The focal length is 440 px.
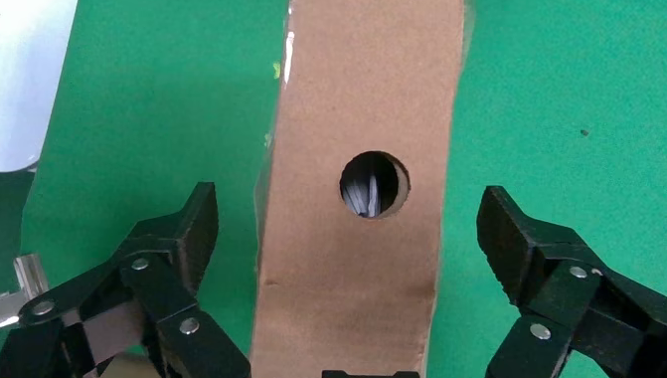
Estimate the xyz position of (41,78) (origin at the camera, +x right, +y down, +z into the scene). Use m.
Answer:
(-0.281, -0.107, 0.404)

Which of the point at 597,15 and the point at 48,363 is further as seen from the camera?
the point at 597,15

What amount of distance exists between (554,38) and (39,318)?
0.431 metres

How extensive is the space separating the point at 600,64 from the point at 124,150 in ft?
1.404

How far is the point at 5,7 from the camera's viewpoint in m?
0.403

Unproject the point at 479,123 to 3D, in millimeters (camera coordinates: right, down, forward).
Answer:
(129, -58, 385)

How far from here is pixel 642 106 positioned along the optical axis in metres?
0.390

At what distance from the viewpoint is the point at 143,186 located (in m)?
0.364

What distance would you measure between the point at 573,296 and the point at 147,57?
1.211ft

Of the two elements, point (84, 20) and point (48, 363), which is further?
point (84, 20)

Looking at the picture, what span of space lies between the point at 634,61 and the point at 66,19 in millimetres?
534

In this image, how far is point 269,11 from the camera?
0.369 m

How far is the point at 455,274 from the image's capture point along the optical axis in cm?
38.2

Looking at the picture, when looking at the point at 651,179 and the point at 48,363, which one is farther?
the point at 651,179

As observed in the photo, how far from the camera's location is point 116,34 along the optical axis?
365 mm

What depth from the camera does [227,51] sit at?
368mm

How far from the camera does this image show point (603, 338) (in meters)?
0.101

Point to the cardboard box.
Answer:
[368, 140]
